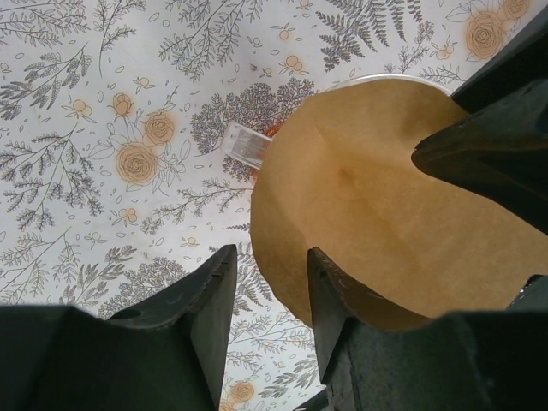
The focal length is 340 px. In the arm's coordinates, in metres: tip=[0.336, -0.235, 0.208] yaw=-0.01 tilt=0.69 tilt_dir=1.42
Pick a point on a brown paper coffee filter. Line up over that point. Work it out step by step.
Brown paper coffee filter: at (438, 248)
Spot straight below the gripper: (270, 251)
Gap right in the picture ~ 0.077 m
Gap up in the picture ~ 0.002 m
Picture right, in the arm's axes = (cos(yaw), sin(yaw)) = (cos(-0.01), sin(-0.01)) = (1.000, -0.010)
Picture up, in the arm's axes = (-sin(yaw), cos(yaw)) = (0.010, 1.000)
Move = gap right * picture right + gap up * picture up = 0.077 * (1.000, -0.010) + 0.002 * (0.010, 1.000) = (0.077, 0.001) m
New position = tip + move = (0.336, -0.235) + (0.077, 0.001) = (0.413, -0.234) m
Length of the move = sqrt(0.077**2 + 0.001**2) = 0.077 m
Lined up before moving (within 0.02 m)? 0.077 >= 0.02, so no
